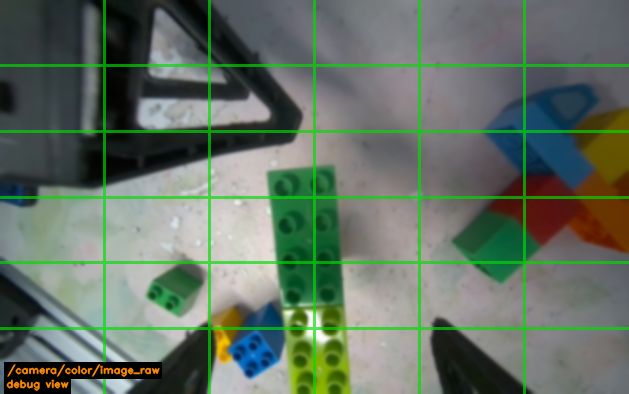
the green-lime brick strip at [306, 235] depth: 104 mm.
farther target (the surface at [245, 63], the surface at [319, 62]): The surface at [319, 62].
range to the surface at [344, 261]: 207 mm.
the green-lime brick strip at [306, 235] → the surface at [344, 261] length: 113 mm.
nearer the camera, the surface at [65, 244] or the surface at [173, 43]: The surface at [173, 43].
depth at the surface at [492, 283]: 202 mm.
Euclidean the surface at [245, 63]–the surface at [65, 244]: 277 mm.
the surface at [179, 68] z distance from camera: 193 mm.
